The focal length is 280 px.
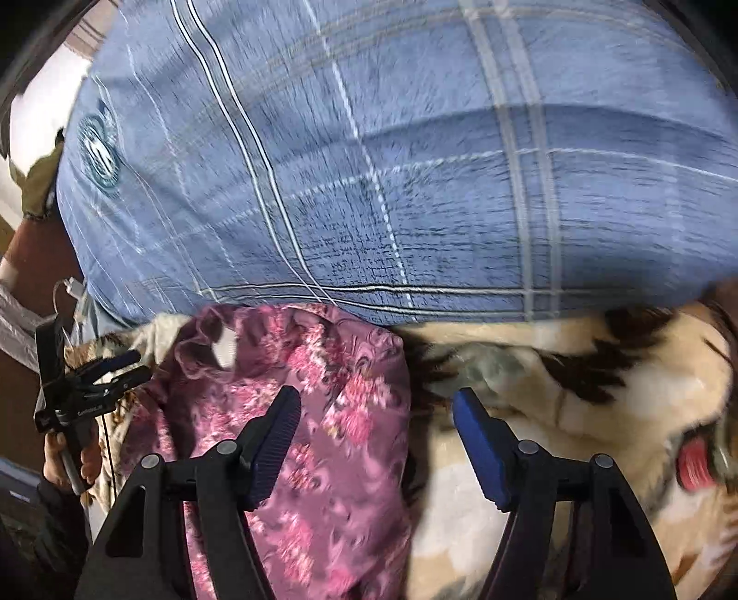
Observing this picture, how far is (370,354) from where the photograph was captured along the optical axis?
0.606ft

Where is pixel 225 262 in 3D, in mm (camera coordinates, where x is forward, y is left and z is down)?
(227, 133, -47)

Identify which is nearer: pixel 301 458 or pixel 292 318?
pixel 301 458

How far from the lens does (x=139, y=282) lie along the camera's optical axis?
0.333m

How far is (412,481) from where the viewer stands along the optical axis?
0.167 meters

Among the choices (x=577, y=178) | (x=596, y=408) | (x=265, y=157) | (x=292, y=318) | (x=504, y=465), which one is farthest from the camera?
(x=292, y=318)

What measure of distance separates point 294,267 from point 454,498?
0.192 m

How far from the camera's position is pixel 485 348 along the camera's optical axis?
16.6 cm

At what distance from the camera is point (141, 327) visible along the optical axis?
430mm

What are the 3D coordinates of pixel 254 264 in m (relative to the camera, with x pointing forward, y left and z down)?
(0.214, 0.096, -0.041)

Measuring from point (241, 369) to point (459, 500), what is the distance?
0.216m

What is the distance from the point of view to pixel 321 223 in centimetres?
16.3

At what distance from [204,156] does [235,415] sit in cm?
22.4

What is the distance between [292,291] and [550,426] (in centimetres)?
20.9

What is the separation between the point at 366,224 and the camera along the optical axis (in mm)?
152

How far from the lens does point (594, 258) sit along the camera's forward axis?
105 millimetres

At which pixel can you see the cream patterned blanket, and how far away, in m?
(531,369), 0.148 m

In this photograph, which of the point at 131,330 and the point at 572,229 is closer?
the point at 572,229

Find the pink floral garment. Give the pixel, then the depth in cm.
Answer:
[318, 397], 20.0 cm
